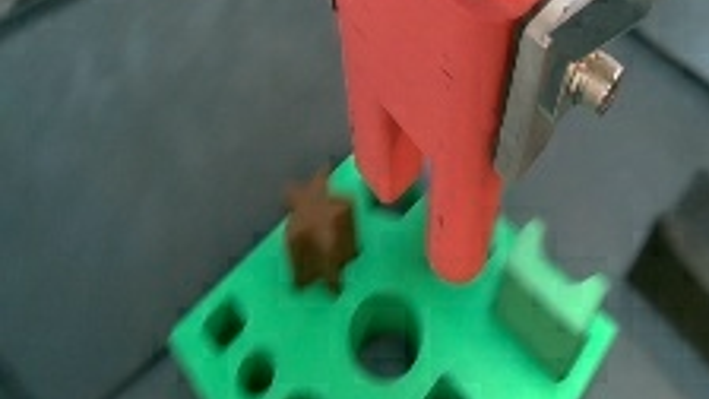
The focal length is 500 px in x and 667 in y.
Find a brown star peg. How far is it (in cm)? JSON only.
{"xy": [321, 232], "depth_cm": 33.6}
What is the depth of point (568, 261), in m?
0.441
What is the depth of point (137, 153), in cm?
37.6
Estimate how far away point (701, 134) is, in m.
0.515
